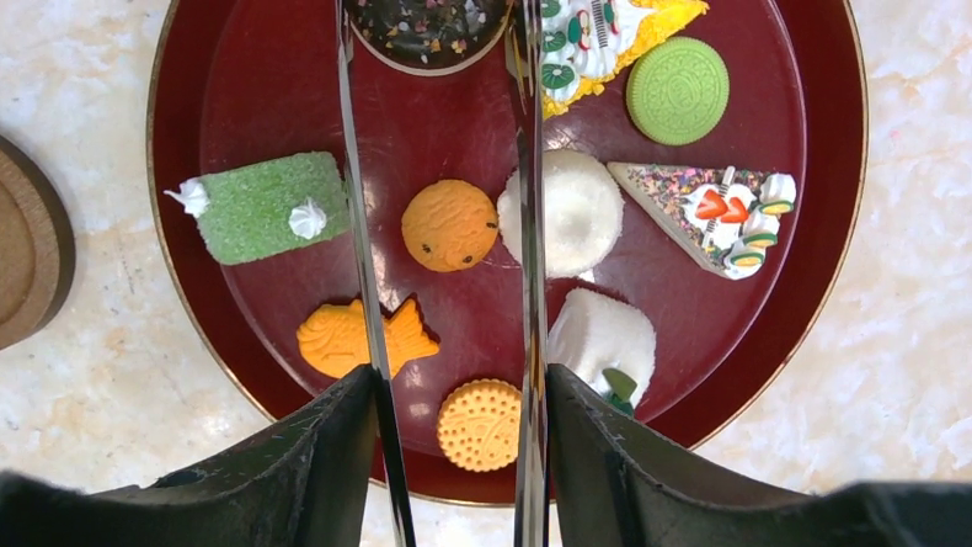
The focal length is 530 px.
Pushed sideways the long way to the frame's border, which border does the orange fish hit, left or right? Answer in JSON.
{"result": "right"}

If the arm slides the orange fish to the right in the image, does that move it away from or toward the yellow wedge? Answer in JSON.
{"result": "toward"}

